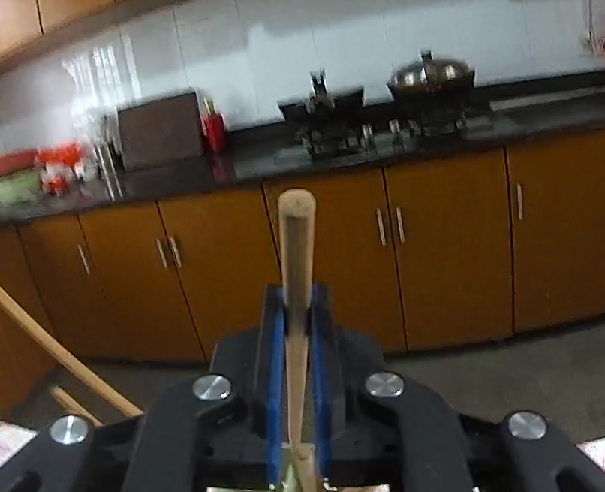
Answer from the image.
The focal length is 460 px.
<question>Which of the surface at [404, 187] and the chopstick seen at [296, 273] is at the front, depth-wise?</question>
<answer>chopstick seen at [296, 273]</answer>
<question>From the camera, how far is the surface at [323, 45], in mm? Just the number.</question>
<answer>1727</answer>
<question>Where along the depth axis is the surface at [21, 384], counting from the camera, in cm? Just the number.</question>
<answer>160.8</answer>
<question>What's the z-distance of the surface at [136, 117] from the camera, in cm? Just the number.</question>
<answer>192.7</answer>
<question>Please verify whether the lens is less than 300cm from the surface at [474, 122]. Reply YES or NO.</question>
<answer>YES.</answer>
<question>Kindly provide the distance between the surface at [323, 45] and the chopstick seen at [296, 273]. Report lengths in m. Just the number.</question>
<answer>1.815</answer>
